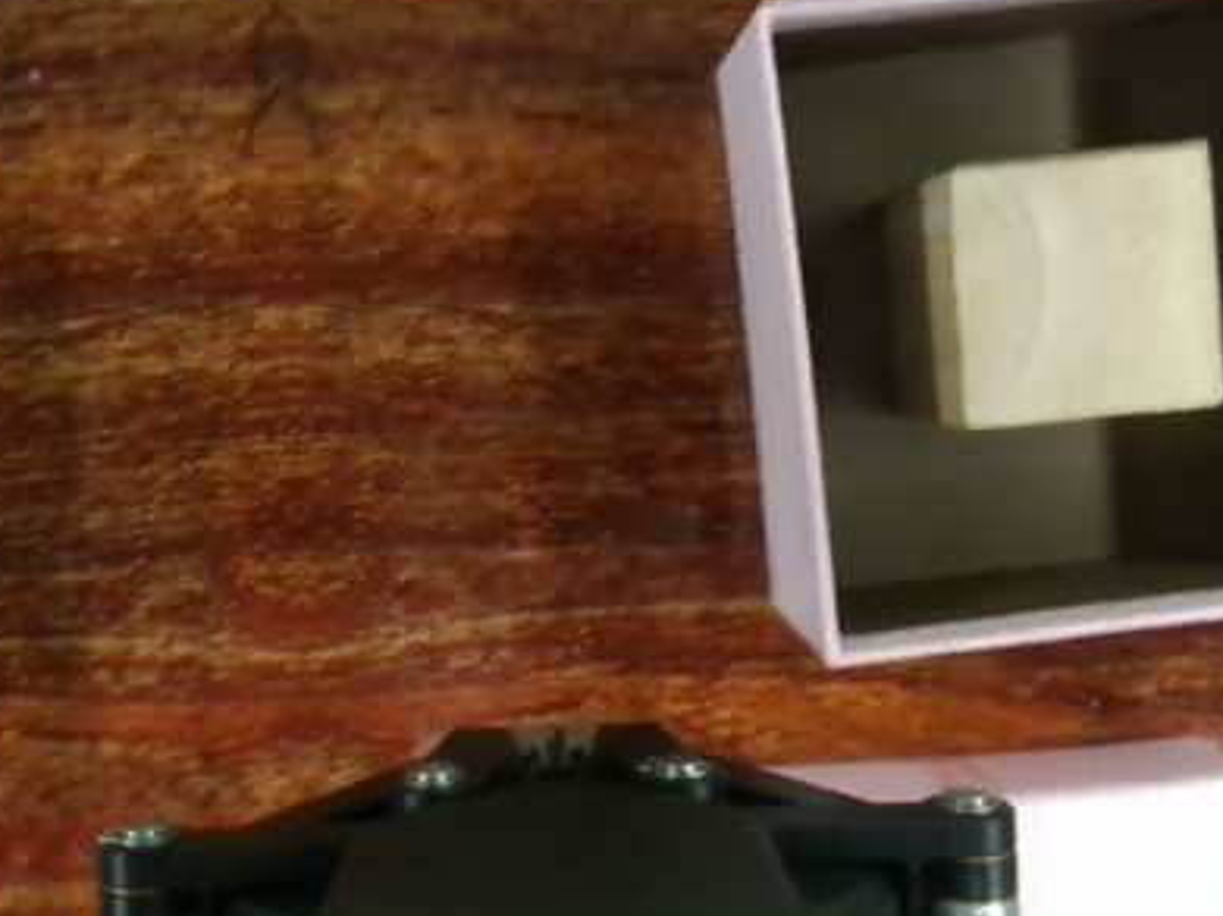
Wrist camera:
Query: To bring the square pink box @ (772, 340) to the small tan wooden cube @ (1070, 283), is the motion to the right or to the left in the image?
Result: right
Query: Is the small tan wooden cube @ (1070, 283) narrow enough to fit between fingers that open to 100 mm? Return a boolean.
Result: True
